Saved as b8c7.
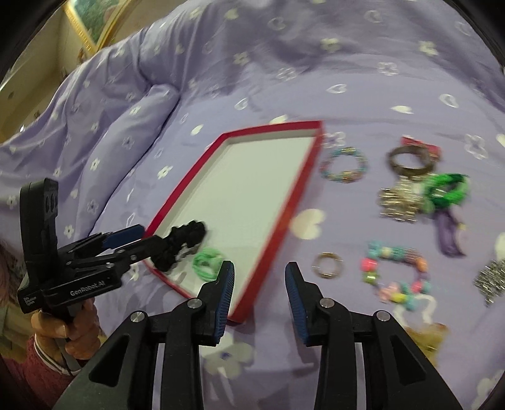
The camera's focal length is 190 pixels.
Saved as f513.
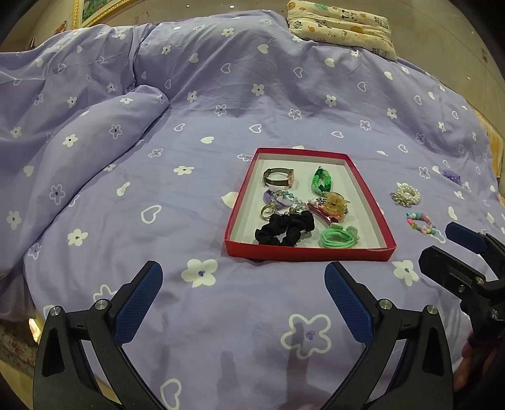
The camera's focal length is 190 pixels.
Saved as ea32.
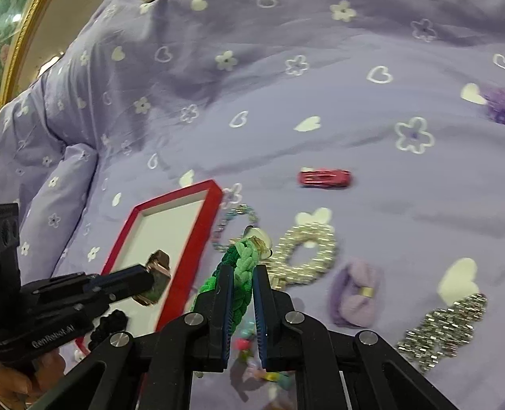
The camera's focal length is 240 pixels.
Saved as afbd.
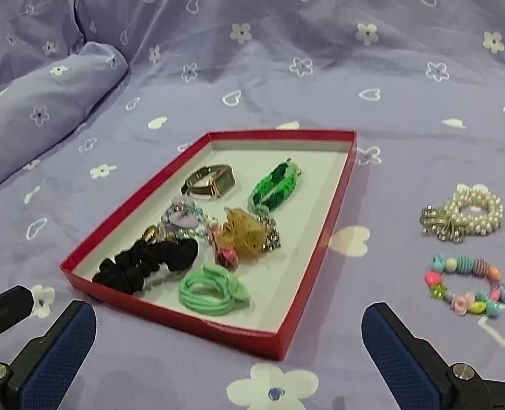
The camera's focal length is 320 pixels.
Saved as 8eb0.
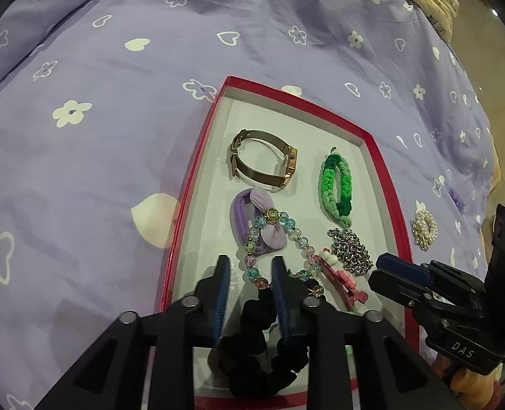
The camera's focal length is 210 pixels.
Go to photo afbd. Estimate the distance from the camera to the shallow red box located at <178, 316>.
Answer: 18.4 cm
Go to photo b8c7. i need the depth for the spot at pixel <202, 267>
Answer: 21.4 cm
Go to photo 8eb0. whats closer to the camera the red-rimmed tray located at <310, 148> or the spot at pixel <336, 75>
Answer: the red-rimmed tray located at <310, 148>
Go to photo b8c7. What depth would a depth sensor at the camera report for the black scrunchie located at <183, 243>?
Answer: 23.5 cm
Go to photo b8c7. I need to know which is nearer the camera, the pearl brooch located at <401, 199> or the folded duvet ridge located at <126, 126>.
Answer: the pearl brooch
